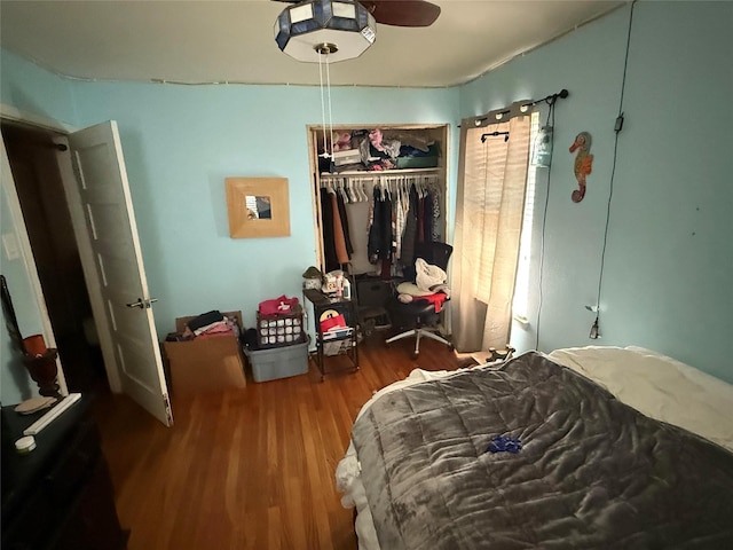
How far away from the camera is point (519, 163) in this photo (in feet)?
8.11

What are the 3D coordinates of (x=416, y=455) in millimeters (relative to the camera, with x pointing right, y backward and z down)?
(167, -1227, 605)

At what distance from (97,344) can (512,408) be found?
11.4 feet

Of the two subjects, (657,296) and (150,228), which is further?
(150,228)

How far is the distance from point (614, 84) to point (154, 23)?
2.27 metres

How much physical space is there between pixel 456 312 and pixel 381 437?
234cm

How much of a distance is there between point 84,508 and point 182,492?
2.39 ft

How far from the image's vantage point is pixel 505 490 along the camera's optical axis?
107 centimetres

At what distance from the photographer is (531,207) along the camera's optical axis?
253 centimetres

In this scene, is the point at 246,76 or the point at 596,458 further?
the point at 246,76

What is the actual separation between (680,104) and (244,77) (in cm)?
260

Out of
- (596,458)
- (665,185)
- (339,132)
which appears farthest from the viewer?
(339,132)

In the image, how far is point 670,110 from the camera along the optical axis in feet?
5.23

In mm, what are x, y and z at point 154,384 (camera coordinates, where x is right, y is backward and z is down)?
(-1434, -2471, 738)

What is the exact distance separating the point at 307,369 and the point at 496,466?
7.18ft

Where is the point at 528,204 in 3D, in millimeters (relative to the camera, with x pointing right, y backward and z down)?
(1134, -2561, -493)

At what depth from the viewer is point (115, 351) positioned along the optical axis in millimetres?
2836

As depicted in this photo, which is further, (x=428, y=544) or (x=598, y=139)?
(x=598, y=139)

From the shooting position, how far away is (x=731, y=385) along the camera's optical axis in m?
1.45

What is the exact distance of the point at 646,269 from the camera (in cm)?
179

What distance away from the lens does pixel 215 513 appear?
179 cm

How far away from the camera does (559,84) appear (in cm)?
217

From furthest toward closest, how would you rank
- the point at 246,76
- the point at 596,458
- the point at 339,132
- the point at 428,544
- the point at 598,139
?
the point at 339,132, the point at 246,76, the point at 598,139, the point at 596,458, the point at 428,544
